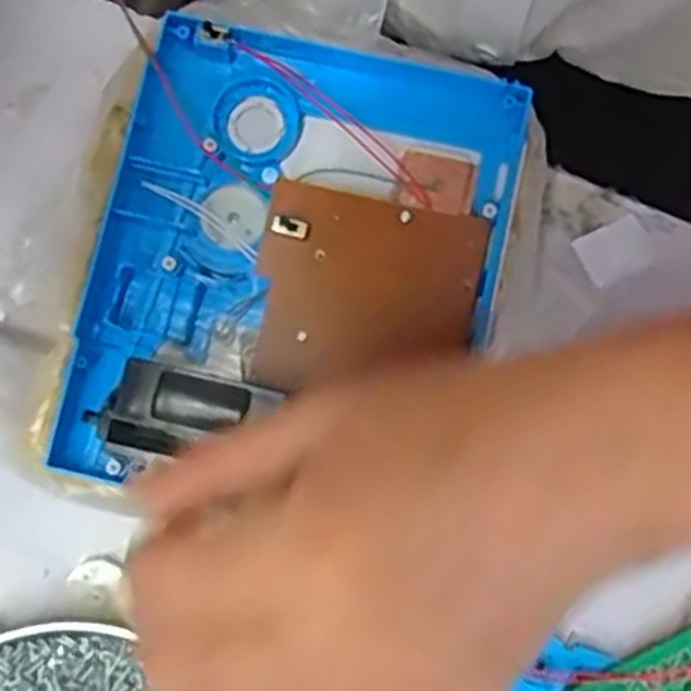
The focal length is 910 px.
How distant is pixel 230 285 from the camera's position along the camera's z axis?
1.048 feet

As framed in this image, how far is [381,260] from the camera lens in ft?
1.021

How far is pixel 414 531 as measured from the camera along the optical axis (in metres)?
0.190

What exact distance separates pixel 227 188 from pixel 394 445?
0.499ft

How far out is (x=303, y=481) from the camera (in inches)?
7.90

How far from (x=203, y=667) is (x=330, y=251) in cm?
15.5

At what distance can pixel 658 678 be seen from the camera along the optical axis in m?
0.309

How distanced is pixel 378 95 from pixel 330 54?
0.075ft

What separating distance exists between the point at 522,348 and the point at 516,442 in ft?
0.503

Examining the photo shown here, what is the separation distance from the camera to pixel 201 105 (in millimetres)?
321

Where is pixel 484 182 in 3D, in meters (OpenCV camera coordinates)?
(0.049, -0.059, 0.323)

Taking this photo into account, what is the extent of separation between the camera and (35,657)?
0.308m

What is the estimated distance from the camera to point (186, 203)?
0.319 m

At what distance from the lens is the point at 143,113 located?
0.310 m

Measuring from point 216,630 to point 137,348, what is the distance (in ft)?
0.461

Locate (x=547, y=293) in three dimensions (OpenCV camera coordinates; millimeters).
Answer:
(78, -21, 355)

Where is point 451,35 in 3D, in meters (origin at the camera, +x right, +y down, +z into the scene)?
(0.042, -0.124, 0.360)
